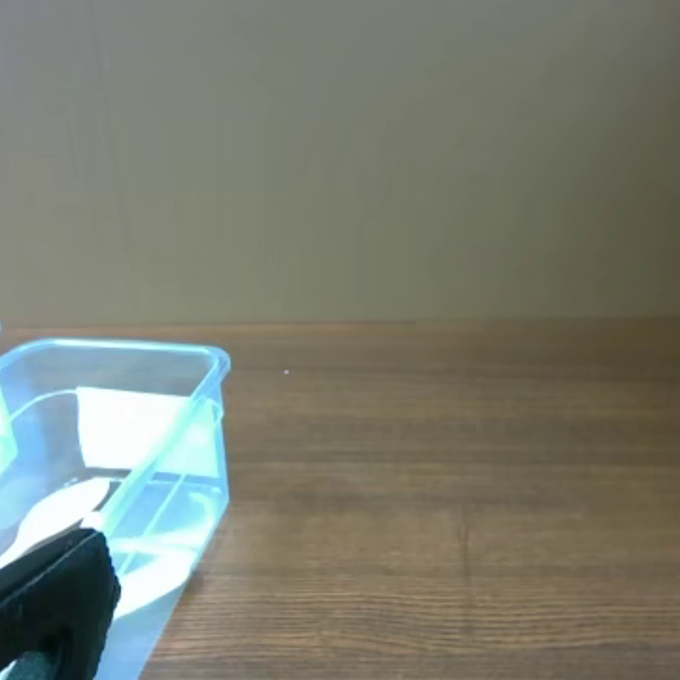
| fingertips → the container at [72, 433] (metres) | 0.360 |
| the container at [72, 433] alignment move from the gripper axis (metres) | left by 0.215 / down by 0.143 |
